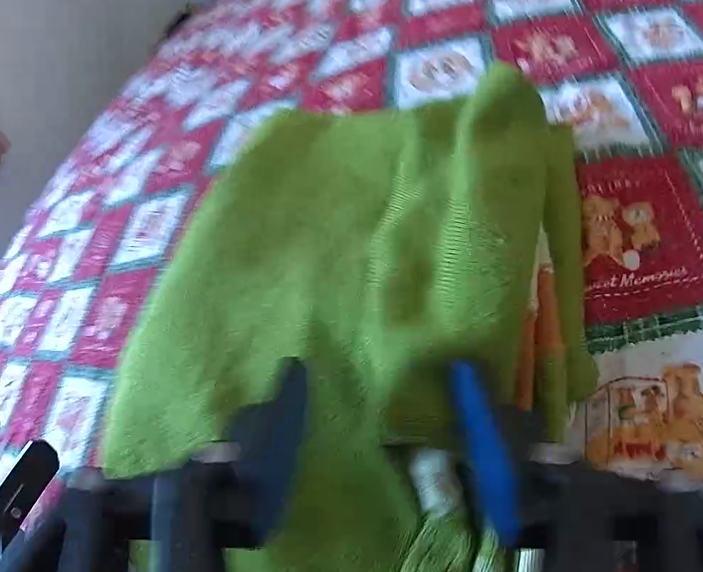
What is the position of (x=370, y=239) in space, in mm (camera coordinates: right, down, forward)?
(9, -21, 193)

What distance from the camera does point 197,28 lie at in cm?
96.0

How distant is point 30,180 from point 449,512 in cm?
183.1

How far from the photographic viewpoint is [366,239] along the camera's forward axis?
7.65 inches

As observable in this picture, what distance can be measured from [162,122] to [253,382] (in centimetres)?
51.0

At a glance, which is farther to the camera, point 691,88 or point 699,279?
point 691,88

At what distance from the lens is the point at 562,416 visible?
0.426 feet

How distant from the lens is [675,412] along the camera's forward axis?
11.9cm

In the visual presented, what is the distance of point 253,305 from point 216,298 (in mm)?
23

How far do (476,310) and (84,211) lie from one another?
57.7cm

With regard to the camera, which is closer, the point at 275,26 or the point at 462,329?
the point at 462,329

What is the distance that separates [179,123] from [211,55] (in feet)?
0.914

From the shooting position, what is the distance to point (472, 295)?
14.0 centimetres

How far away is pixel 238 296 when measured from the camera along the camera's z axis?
205 millimetres

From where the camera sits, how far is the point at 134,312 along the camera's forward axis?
0.320 meters

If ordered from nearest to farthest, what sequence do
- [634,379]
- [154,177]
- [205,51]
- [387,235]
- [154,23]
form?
[634,379], [387,235], [154,177], [205,51], [154,23]

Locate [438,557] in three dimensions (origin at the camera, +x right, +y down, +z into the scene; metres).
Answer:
(0.026, 0.086, 0.117)

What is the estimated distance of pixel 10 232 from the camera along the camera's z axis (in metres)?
1.268

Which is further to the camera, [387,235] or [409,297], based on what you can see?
[387,235]

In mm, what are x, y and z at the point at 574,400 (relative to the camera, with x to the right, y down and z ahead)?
(78, 42, 137)

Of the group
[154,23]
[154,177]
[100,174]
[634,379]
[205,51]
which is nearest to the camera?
[634,379]

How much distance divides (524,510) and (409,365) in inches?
3.07

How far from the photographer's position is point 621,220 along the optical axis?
17.4cm
